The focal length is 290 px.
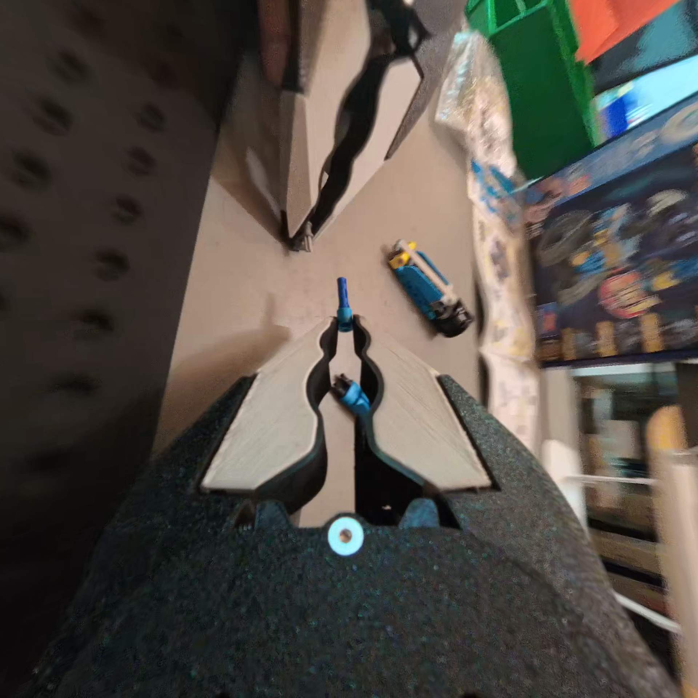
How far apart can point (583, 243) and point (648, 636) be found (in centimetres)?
138.3

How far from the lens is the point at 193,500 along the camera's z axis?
6.1 cm

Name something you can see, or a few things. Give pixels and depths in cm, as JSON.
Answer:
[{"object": "green bin", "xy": [536, 87], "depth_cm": 38.4}, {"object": "dark blue pin", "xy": [343, 302], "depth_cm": 14.4}, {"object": "grey pin", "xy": [305, 241], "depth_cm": 16.9}]

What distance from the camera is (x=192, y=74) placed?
0.426 ft

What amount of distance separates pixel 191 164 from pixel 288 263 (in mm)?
63

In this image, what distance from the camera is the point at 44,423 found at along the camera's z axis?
84mm

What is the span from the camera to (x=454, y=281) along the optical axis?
30.8 centimetres

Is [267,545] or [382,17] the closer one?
[267,545]

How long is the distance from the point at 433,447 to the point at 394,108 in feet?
0.555

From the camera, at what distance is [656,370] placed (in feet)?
10.295

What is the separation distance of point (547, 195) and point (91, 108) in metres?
0.594

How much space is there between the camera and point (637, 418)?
318.3cm

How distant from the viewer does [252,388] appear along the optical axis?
9.0 cm

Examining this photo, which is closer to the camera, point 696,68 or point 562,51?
point 562,51

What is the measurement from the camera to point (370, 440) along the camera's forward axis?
0.241 feet

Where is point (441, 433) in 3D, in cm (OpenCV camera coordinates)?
(2.4, 2.2, 7.5)

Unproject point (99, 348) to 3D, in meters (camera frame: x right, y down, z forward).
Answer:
(-0.081, 0.000, 0.095)
